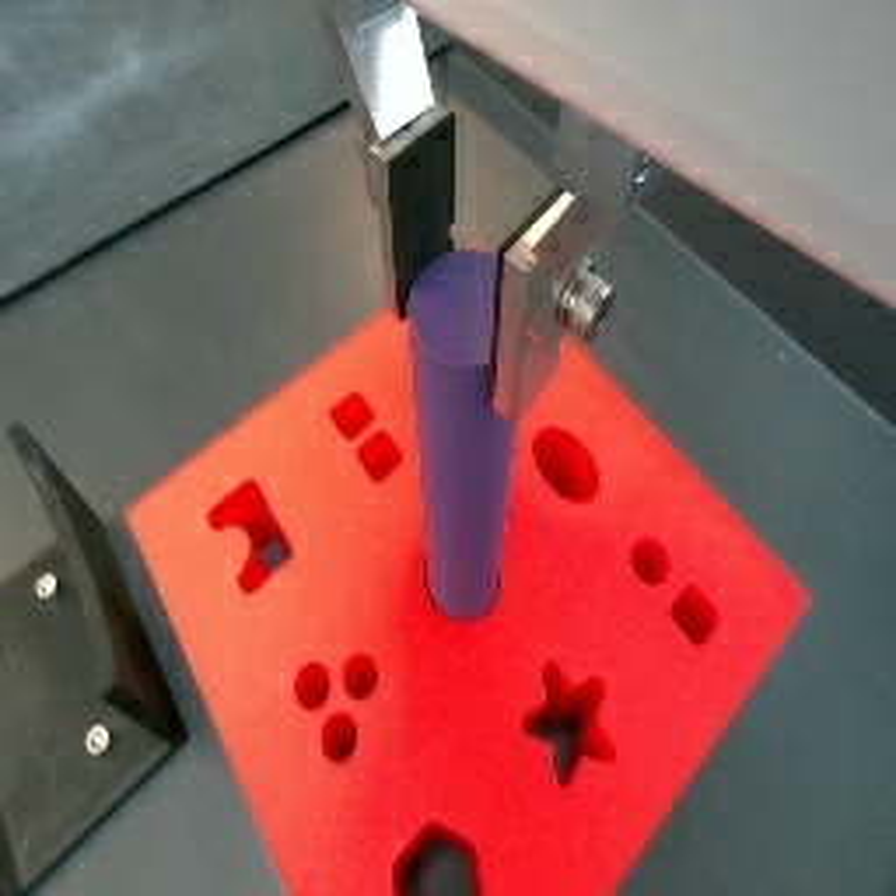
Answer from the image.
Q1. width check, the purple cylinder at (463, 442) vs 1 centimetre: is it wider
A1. yes

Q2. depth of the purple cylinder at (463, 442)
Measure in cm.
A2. 15.8 centimetres

